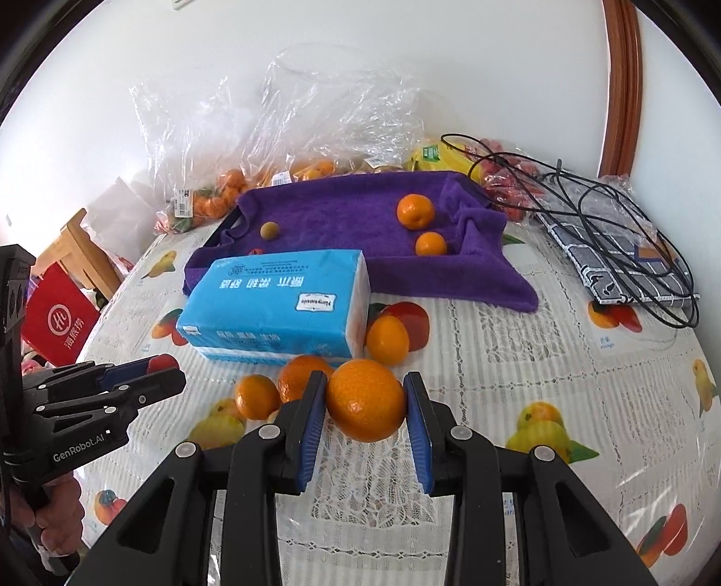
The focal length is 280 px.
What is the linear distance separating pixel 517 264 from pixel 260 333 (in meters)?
0.256

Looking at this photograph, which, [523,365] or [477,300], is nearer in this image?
[523,365]

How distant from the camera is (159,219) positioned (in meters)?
0.458

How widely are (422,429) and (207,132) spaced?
1.866ft

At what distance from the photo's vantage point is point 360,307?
0.705ft

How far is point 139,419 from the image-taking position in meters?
0.193

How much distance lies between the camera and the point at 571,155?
16.05 inches

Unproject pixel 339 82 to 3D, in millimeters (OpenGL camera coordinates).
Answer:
(-33, 321, -340)

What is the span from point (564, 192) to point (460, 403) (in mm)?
334

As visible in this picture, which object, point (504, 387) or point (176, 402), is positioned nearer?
point (504, 387)

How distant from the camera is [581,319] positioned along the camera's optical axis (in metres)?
0.204

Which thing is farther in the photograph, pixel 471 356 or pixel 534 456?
pixel 471 356

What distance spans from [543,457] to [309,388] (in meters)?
0.084

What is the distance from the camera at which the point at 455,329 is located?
22.6cm

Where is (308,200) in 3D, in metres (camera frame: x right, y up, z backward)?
(-0.081, 0.144, -0.419)

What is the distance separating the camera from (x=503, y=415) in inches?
6.60

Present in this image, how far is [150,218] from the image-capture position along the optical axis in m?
0.522
